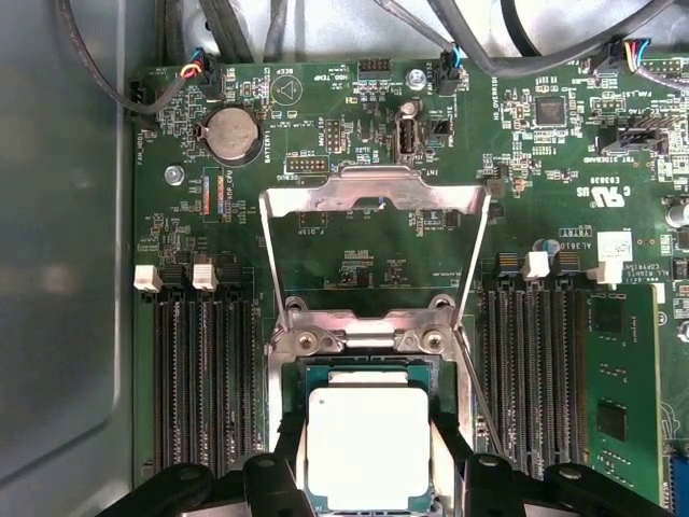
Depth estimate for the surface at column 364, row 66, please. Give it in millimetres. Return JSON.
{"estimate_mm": 163}

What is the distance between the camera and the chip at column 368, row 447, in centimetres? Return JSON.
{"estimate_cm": 15.3}

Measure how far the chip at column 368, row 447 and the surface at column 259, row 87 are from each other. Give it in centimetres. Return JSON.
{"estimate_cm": 14.2}

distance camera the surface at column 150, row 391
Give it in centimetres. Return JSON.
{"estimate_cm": 16.1}

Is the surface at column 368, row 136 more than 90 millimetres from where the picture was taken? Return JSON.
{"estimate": true}

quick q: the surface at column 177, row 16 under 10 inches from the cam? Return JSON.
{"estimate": true}

